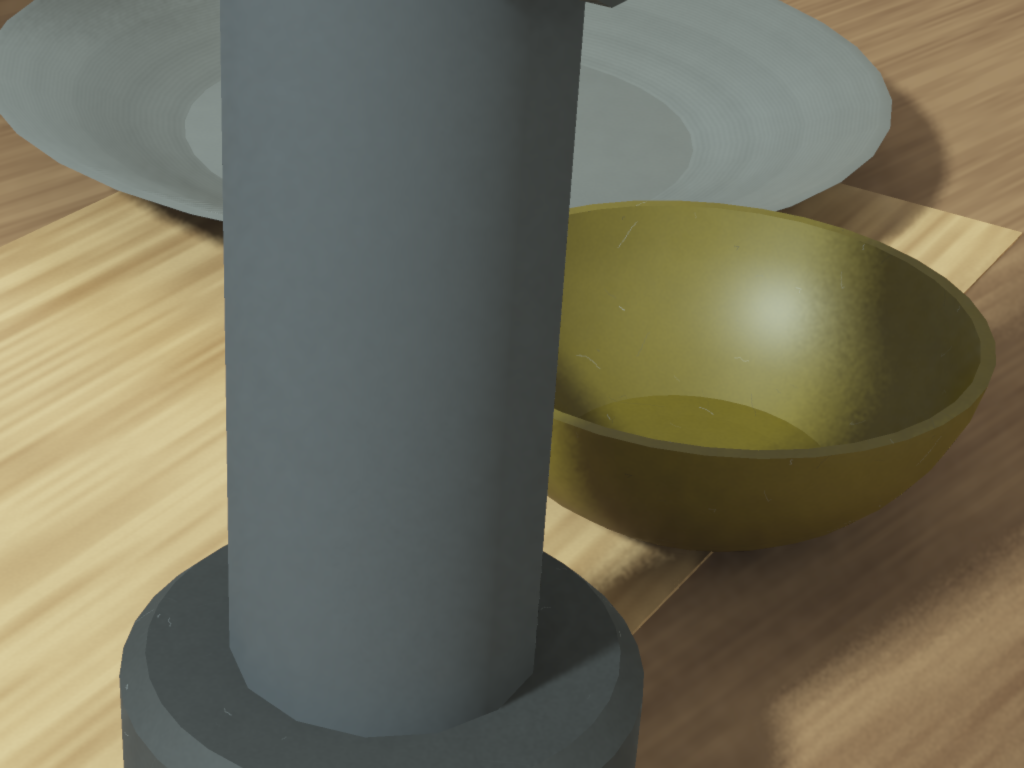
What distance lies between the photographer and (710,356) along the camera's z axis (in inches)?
17.60

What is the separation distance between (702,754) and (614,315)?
13.1 cm

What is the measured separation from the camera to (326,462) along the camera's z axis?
0.871 feet

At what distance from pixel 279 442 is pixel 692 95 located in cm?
36.0

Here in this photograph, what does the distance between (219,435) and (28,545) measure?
5.5 centimetres

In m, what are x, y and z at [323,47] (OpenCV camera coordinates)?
(-0.023, -0.040, 0.238)

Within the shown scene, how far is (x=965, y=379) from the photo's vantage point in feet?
1.303

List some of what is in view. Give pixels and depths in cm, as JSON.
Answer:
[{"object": "bowl", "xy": [750, 374], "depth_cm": 44.4}]

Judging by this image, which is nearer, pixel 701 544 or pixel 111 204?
pixel 701 544

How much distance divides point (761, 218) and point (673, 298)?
2.7 centimetres

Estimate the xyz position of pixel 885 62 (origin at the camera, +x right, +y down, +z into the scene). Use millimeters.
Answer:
(125, -108, 663)

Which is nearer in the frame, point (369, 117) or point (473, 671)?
point (369, 117)

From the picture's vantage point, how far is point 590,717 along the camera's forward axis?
29.3 cm

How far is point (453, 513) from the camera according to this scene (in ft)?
0.885

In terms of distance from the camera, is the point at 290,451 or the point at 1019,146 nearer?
the point at 290,451

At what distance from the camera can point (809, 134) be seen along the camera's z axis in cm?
55.5

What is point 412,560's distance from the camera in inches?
10.71

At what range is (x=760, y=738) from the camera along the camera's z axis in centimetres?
34.7
